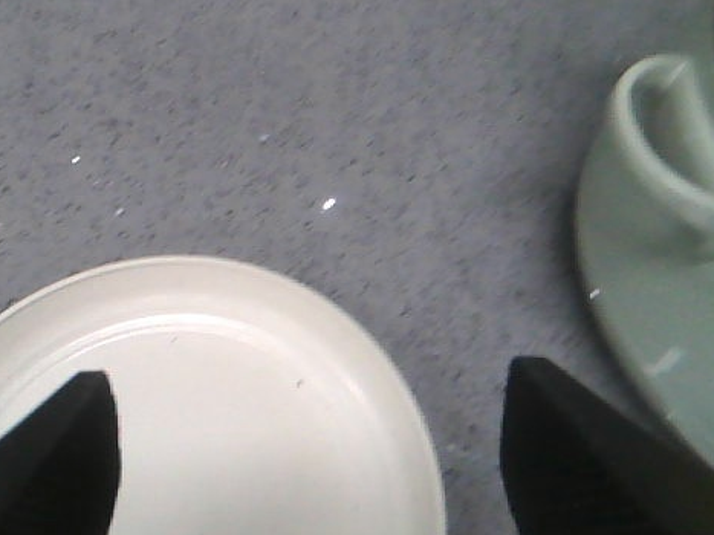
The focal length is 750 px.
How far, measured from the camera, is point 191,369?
0.309m

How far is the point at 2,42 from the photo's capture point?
0.398 m

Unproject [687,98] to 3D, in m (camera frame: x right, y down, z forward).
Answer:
(0.114, -0.059, 0.272)

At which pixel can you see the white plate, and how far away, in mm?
(220, 503), 287 mm

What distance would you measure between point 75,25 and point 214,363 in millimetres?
226

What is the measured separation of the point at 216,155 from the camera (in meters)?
0.379

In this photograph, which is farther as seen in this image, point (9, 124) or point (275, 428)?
point (9, 124)

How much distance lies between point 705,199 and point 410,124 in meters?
0.191

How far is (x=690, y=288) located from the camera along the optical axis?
0.915 ft

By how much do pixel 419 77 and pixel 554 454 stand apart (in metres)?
0.358

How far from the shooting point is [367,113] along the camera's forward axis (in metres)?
0.413

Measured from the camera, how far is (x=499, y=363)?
0.345 m

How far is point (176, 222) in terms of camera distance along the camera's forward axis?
0.352 m

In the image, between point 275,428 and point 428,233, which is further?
point 428,233

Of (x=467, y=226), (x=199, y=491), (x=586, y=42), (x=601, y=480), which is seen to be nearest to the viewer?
(x=601, y=480)

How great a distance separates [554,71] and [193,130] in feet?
0.713

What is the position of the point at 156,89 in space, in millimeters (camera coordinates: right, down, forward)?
(-107, -95, 398)

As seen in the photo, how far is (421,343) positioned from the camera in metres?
0.343
